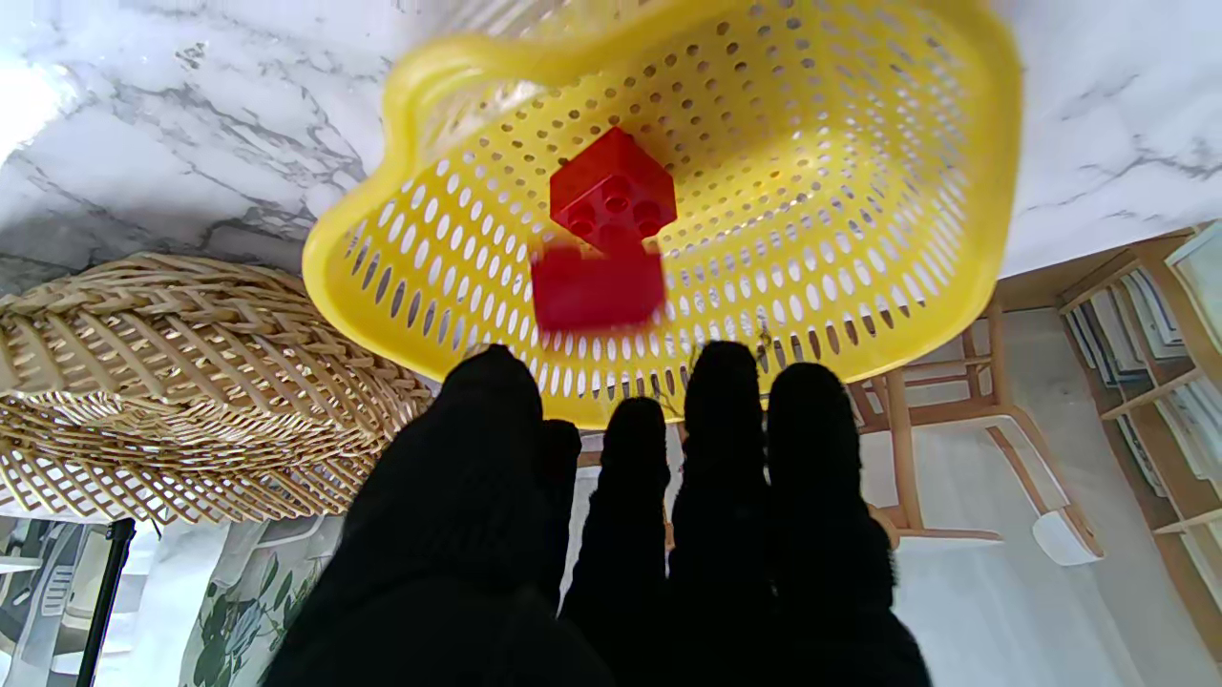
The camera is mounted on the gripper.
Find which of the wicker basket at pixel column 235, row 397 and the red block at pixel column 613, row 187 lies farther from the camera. The wicker basket.
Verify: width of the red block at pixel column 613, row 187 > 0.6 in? Yes.
